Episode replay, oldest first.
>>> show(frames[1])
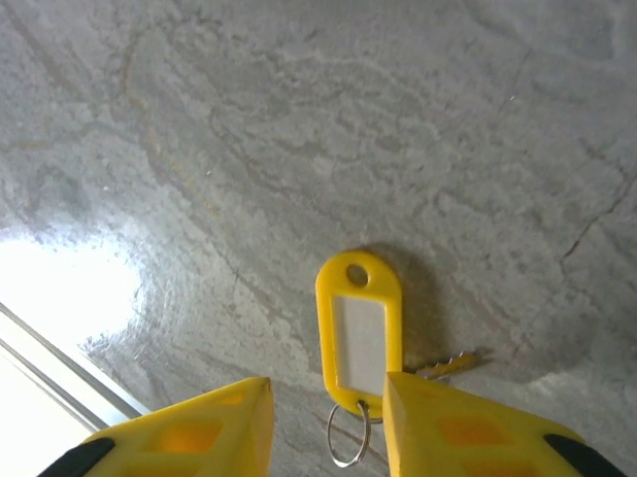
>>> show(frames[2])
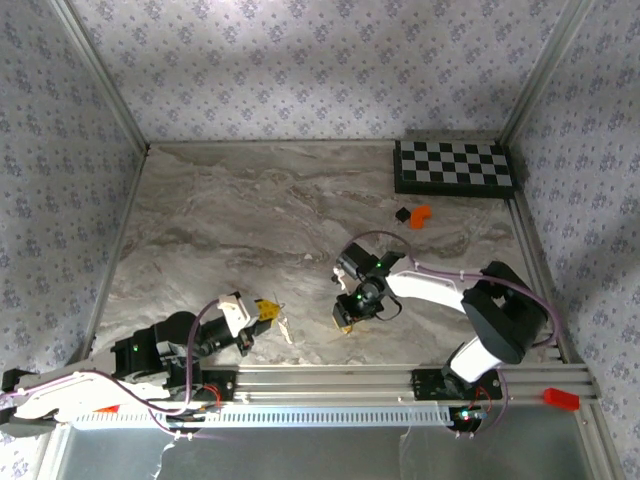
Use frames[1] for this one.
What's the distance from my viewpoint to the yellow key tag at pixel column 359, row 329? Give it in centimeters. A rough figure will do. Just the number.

10

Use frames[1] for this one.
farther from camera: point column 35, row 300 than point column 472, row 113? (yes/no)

Yes

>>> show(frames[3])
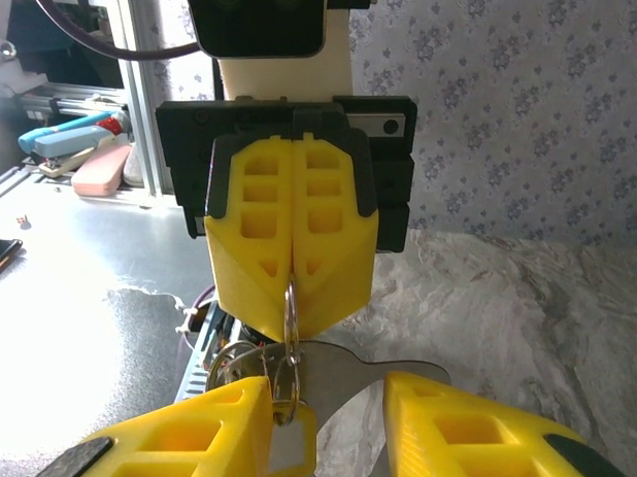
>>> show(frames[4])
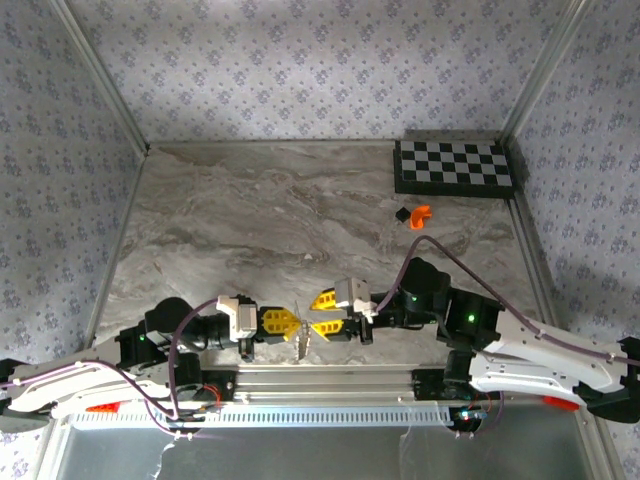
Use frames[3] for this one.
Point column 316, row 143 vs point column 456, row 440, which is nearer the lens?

point column 456, row 440

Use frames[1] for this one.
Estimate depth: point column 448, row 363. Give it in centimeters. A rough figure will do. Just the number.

10

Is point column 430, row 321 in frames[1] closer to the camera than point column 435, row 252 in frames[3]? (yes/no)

Yes

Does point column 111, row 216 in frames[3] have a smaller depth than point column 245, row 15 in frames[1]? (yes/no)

No

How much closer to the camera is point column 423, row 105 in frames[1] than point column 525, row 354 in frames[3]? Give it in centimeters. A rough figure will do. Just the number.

42

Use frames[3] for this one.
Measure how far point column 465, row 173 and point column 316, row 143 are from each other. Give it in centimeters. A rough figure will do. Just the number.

63

